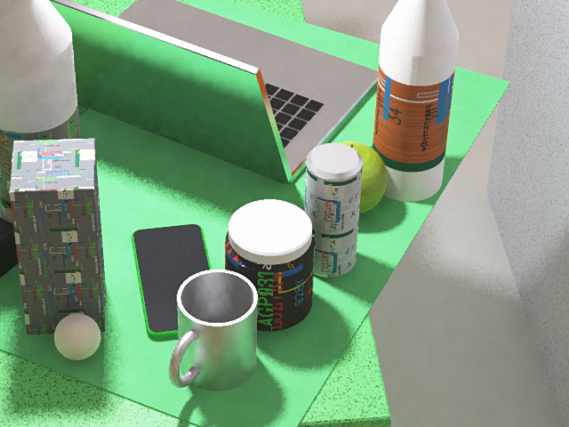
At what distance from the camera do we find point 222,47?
182.9 centimetres

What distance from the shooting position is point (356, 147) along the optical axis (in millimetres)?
1607

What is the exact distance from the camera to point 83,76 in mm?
1694

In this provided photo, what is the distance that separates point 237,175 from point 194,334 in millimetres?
315

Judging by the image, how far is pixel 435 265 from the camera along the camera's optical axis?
2458 mm

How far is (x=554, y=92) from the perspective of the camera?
215.3 centimetres

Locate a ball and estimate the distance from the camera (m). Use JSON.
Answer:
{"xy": [77, 336], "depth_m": 1.446}

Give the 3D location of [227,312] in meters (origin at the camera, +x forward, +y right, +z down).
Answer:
(1.477, -0.053, 0.092)

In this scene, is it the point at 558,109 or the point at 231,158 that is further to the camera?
the point at 558,109

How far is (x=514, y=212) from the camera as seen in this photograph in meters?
2.414

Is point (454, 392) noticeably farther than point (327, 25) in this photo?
No

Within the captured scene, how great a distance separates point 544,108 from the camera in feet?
7.243

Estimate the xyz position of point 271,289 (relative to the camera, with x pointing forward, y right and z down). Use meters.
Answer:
(1.463, -0.012, 0.070)

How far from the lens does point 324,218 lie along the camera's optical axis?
4.952 feet

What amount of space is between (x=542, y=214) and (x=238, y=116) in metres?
0.789

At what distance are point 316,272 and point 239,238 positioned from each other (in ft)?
0.439

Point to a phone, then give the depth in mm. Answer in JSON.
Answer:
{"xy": [166, 271], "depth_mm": 1554}

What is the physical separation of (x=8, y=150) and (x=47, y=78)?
0.305 ft

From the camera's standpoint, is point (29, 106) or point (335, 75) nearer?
point (29, 106)
